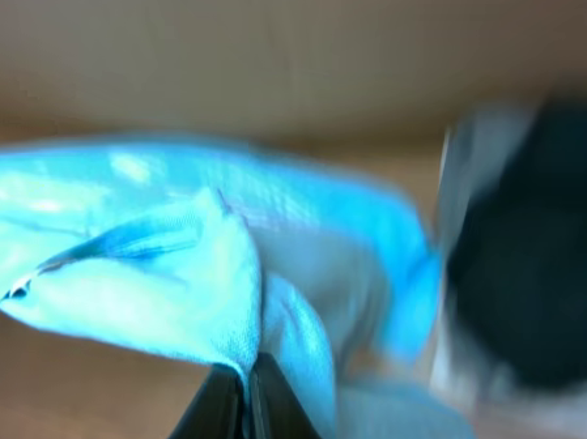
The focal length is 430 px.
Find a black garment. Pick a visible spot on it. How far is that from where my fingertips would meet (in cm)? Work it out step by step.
Where the fingertips would meet: at (243, 374), depth ≈ 9.5 cm
Black garment: at (557, 260), depth ≈ 30.0 cm
Forward = object depth − fingertip depth = 30.0 − 9.5 = 20.5 cm
Right of the fingertips ≈ 22.3 cm
Down from the fingertips ≈ -0.5 cm
Total distance = √(forward² + right² + down²) = √(20.5² + 22.3² + (-0.5)²) = 30.3 cm
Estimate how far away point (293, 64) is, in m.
0.41
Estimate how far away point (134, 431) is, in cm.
49.9
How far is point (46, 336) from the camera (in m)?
0.60
